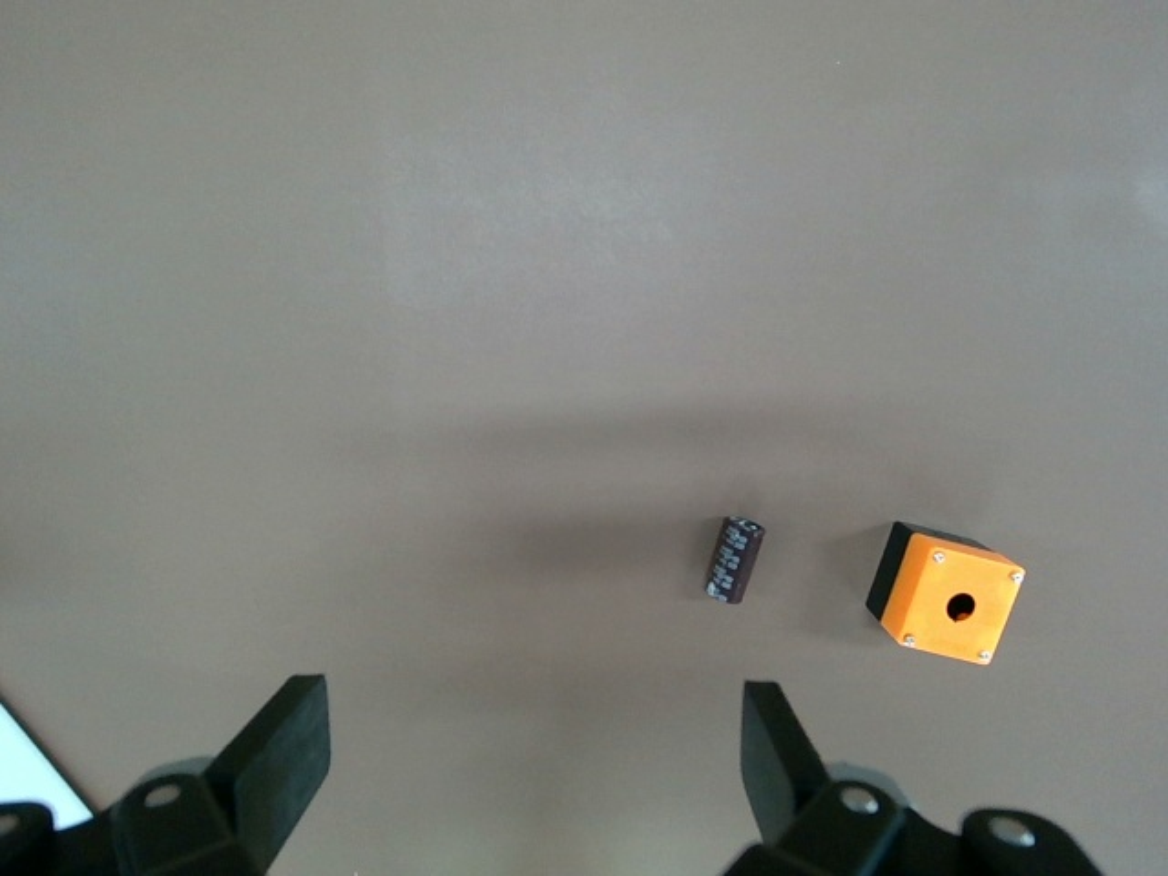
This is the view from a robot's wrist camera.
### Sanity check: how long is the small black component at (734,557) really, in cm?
Best guess, 6.7 cm.

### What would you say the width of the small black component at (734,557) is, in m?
Somewhere near 0.033 m.

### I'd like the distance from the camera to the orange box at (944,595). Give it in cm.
Roughly 49.9 cm.

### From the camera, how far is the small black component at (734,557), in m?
The small black component at (734,557) sits about 0.531 m away.

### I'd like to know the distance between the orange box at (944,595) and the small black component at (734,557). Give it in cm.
My estimate is 14.9 cm.

